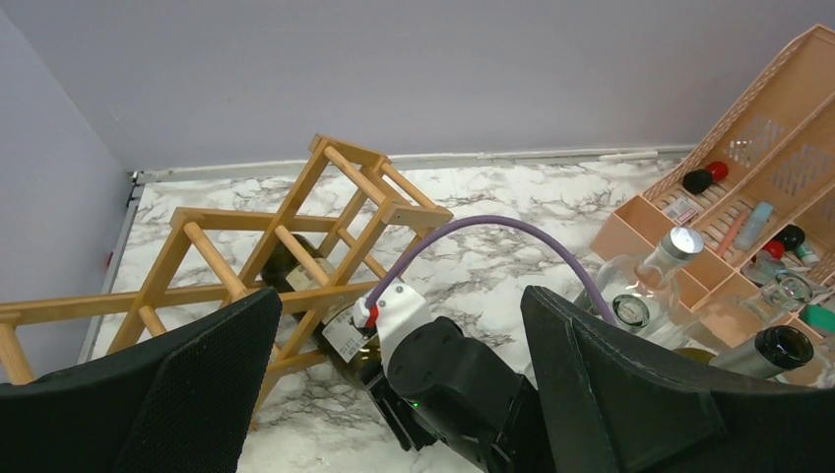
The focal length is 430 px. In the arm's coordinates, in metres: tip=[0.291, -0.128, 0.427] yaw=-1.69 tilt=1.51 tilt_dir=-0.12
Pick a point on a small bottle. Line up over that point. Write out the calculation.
Small bottle: pixel (778, 350)
Where the gripper would land: below the picture
Gap right in the picture ≈ 0.262 m
Gap up in the picture ≈ 0.036 m
Picture right, in the arm's axes = (cos(yaw), sin(yaw)) = (cos(-1.69), sin(-1.69)) = (-0.119, -0.993)
Picture up, in the arm's axes = (-sin(yaw), cos(yaw)) = (0.993, -0.119)
Move = gap right × picture right + gap up × picture up = 0.262 × (-0.119, -0.993) + 0.036 × (0.993, -0.119) = (0.005, -0.264) m
Goal = tip + move = (0.291, -0.128) + (0.005, -0.264) = (0.296, -0.392) m
Length of the move = √(0.005² + (-0.264)²) = 0.264 m
Already lined up (within 0.02 m)? 0.264 ≥ 0.02, so no
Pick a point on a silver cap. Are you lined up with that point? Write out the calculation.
Silver cap: pixel (682, 241)
Where the gripper would land: below the picture
Gap right in the picture ≈ 0.271 m
Gap up in the picture ≈ 0.162 m
Picture right, in the arm's axes = (cos(yaw), sin(yaw)) = (cos(-1.69), sin(-1.69)) = (-0.119, -0.993)
Picture up, in the arm's axes = (-sin(yaw), cos(yaw)) = (0.993, -0.119)
Move = gap right × picture right + gap up × picture up = 0.271 × (-0.119, -0.993) + 0.162 × (0.993, -0.119) = (0.129, -0.288) m
Goal = tip + move = (0.291, -0.128) + (0.129, -0.288) = (0.420, -0.416) m
Length of the move = √(0.129² + (-0.288)²) = 0.316 m
Lined up (within 0.02 m)? 0.316 ≥ 0.02, so no
